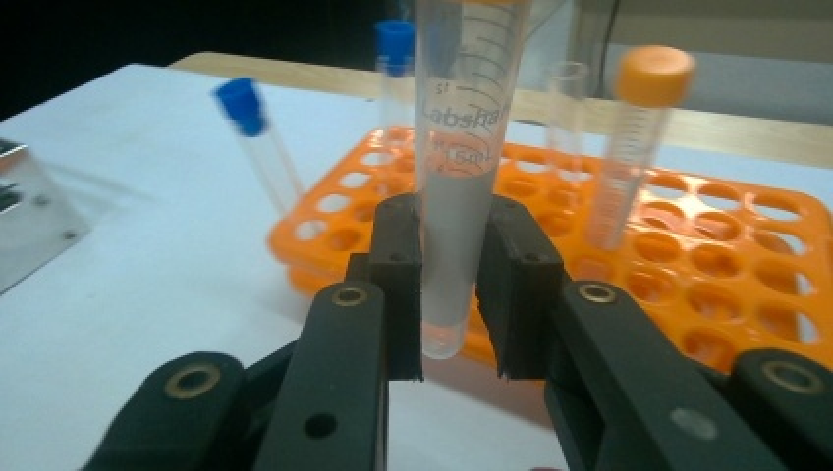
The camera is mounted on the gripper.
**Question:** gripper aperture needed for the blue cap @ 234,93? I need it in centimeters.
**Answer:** about 1.3 centimeters

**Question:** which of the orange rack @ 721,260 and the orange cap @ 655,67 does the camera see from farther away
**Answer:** the orange rack

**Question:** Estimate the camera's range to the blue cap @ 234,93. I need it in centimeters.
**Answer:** about 16.5 centimeters

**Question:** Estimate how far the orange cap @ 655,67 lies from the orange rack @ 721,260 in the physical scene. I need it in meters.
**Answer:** about 0.096 meters

